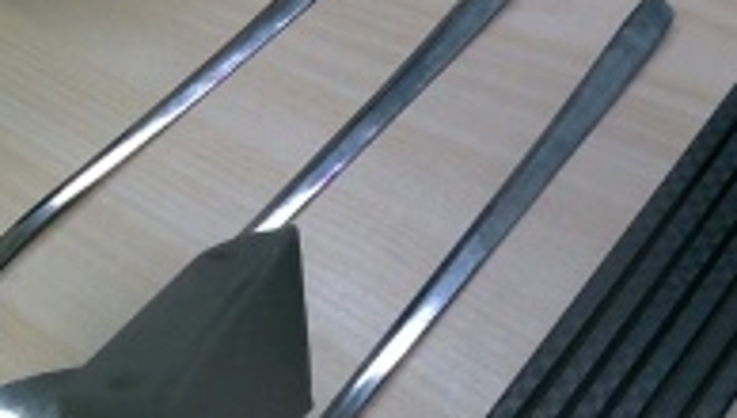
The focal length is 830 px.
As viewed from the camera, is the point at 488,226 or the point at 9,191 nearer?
the point at 488,226

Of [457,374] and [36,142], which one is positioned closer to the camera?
[457,374]

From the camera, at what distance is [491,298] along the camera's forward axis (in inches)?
6.40

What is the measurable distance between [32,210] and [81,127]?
0.97 inches

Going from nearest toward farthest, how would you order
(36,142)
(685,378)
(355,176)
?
(685,378), (355,176), (36,142)

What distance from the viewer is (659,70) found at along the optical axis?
0.608 feet

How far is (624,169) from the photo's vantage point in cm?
17.3

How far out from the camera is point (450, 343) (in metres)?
0.159

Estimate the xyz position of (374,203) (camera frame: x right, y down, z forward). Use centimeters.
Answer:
(0.2, -0.1, 18.2)

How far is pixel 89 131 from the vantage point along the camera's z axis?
21.2cm

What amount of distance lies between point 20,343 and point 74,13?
0.098 meters

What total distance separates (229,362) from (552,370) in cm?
8.5

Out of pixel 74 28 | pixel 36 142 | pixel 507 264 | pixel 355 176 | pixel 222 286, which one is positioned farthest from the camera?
pixel 74 28

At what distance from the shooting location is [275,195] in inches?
7.44

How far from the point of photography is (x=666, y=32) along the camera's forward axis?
19.1 cm

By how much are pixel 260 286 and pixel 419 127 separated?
0.109 meters

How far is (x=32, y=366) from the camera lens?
0.178 metres

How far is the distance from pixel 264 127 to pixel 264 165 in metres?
0.011

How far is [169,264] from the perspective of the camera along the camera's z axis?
0.606 feet

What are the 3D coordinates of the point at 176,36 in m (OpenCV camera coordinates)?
(-0.048, -0.044, 0.225)

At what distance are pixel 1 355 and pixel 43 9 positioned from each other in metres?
0.104

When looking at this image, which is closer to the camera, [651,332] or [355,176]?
[651,332]

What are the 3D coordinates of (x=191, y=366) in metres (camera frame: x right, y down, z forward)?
(-0.014, 0.013, 0.073)
